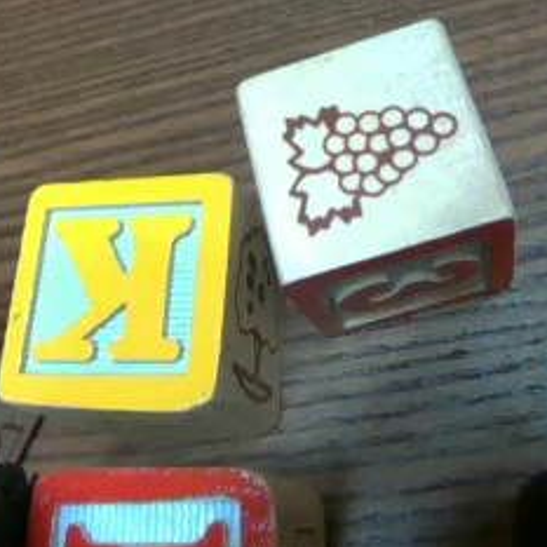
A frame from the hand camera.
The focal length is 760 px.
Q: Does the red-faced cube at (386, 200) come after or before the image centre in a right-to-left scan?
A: before
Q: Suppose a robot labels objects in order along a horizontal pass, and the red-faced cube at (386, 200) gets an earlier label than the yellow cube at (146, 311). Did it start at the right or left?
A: right
